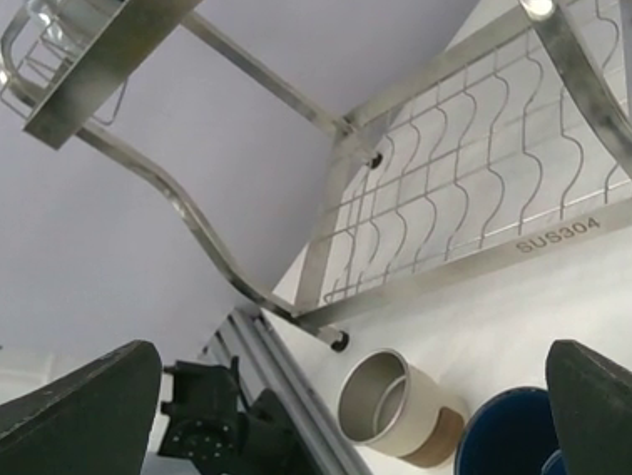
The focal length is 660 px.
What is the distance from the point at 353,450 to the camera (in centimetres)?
60.5

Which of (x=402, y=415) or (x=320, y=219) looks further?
(x=320, y=219)

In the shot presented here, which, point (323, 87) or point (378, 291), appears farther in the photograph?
point (323, 87)

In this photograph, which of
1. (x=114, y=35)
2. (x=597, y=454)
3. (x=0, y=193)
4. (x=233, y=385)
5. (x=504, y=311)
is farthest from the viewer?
(x=0, y=193)

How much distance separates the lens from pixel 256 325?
2.916ft

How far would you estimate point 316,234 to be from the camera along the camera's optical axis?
74.0 cm

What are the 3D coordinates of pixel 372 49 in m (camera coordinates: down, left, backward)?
(-0.254, -0.077, -0.892)

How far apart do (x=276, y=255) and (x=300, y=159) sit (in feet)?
0.459

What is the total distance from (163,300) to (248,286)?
12.20 inches

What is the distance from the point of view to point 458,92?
699 mm

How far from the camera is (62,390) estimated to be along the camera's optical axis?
110 mm

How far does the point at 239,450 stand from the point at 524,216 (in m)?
0.341

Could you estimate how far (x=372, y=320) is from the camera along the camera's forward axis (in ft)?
2.255

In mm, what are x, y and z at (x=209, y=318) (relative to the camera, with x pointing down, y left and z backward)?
(116, 149, -942)

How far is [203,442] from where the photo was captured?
0.592 metres

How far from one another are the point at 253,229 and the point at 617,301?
1.800ft

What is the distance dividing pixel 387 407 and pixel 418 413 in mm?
67

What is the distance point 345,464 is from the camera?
60.1cm

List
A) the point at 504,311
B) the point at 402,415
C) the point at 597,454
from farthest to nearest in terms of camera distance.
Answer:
the point at 504,311
the point at 402,415
the point at 597,454

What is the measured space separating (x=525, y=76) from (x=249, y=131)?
0.377m

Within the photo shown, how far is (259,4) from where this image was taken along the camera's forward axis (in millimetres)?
828

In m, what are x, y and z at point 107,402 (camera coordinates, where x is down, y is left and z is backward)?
(0.030, 0.038, -0.122)

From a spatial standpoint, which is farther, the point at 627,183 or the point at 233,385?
the point at 233,385
